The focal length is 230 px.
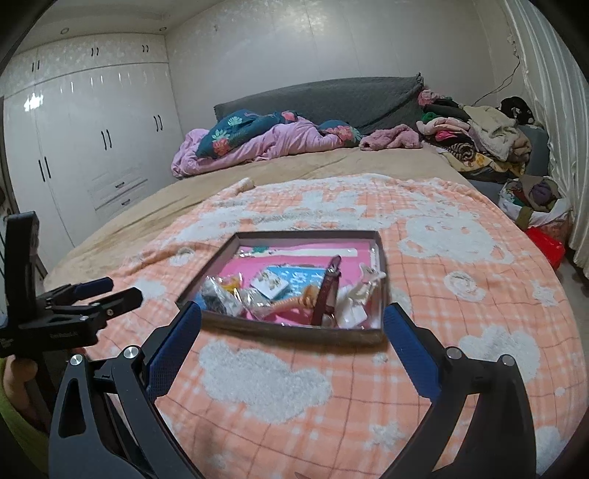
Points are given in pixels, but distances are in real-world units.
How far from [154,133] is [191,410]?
2967mm

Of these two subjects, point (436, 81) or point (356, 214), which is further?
point (436, 81)

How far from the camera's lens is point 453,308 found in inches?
9.87

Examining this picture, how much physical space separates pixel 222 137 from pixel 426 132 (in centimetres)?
155.0

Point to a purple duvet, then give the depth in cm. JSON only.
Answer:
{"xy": [258, 147], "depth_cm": 153.2}

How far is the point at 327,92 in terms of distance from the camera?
1760 mm

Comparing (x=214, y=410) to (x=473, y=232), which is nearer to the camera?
(x=214, y=410)

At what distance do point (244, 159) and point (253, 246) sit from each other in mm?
1263

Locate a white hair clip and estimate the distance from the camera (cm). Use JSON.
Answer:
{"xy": [368, 282], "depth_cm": 28.1}

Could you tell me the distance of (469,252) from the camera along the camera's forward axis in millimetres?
338

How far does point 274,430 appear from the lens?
0.578 ft

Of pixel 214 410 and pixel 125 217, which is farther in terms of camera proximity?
pixel 125 217

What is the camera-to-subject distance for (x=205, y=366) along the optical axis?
257 mm

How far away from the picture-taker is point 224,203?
778 millimetres

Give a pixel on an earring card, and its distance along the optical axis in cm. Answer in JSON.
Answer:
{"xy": [271, 283], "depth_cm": 35.9}

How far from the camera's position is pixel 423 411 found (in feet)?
0.500

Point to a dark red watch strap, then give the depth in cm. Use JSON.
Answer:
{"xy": [327, 290], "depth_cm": 27.2}

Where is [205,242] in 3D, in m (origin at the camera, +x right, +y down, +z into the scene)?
(-0.208, 0.000, 0.517)

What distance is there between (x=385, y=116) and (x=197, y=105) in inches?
88.00

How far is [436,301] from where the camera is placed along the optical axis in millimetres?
269

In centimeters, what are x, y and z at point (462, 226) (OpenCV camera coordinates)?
(39.9, -3.8, 42.0)

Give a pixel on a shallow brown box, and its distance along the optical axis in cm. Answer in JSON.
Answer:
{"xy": [284, 327], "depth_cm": 25.9}
